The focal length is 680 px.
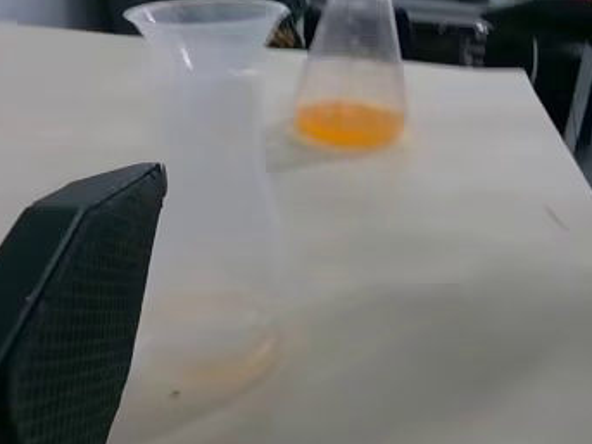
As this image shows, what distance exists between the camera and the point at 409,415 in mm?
270

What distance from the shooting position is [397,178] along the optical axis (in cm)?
47.0

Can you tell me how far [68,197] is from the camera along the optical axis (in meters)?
0.08

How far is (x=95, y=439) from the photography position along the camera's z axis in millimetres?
80

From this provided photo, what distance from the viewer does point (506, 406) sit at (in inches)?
10.84

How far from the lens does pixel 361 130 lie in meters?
0.51

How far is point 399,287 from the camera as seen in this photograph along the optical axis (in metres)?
0.35

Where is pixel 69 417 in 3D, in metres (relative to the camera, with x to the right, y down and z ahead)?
(-0.023, 0.019, 0.073)

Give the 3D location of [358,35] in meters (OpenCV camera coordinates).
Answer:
(0.044, -0.134, 0.475)

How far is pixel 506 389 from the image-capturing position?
28.5 centimetres

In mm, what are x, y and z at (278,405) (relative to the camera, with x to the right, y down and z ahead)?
(-6, 70, 272)

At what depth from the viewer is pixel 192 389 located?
0.28 meters
